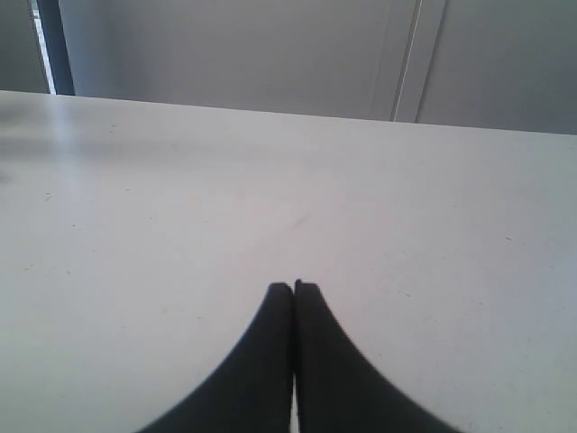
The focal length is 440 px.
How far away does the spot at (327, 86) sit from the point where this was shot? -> ~38.1in.
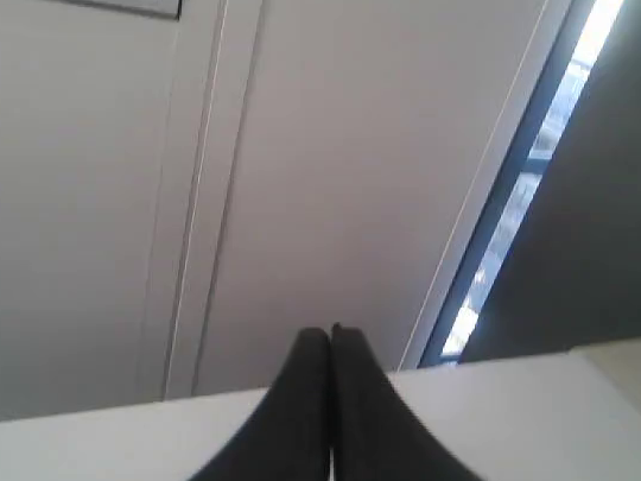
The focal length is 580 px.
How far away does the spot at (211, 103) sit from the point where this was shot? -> ~33.8in.
